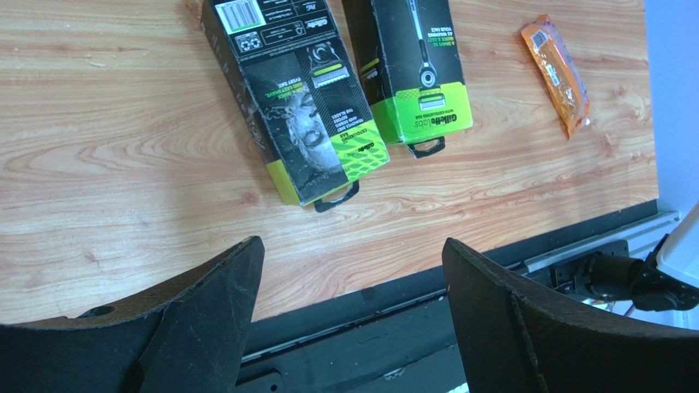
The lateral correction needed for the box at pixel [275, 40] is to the left.
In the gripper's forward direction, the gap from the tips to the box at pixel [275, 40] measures 20.2 centimetres.
